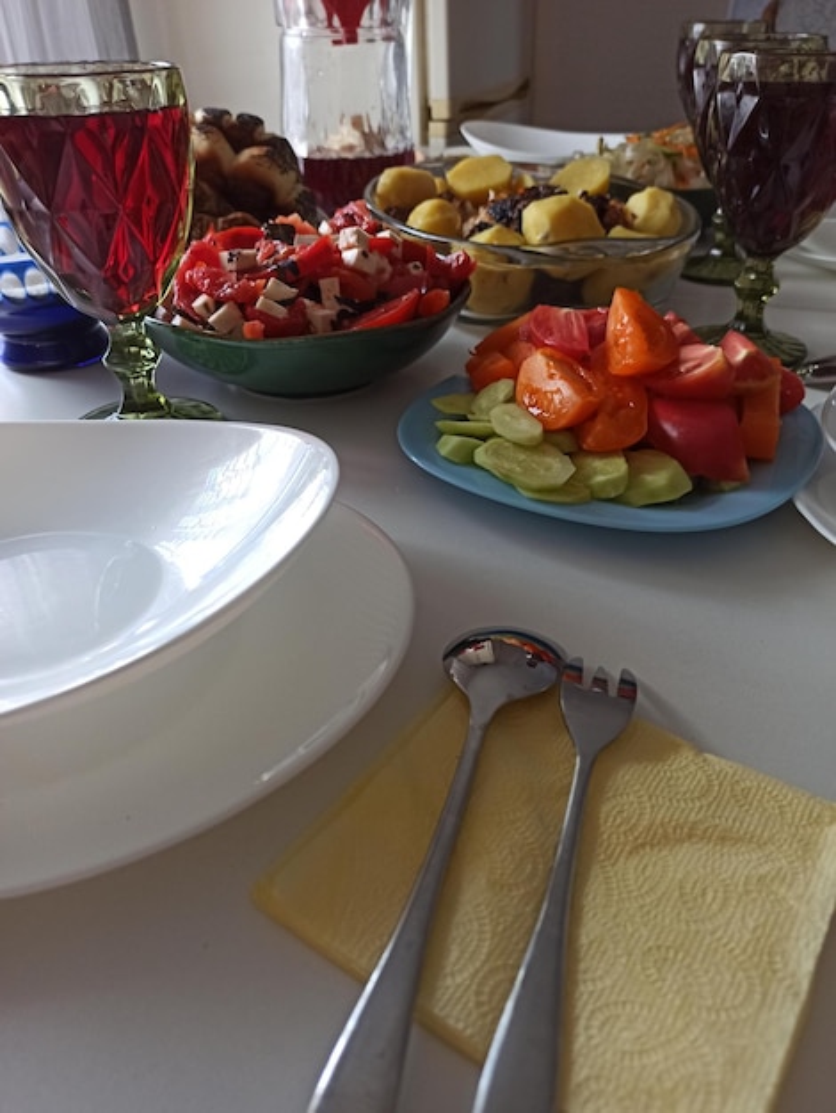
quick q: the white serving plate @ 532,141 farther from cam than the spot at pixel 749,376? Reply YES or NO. YES
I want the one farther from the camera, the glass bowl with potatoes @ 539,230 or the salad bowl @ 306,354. The glass bowl with potatoes
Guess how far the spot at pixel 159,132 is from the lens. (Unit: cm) 68.5 cm
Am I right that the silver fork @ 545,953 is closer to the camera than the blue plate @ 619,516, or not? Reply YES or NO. YES
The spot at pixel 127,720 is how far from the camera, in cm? 54.2 cm
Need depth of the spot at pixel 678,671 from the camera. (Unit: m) 0.590 m
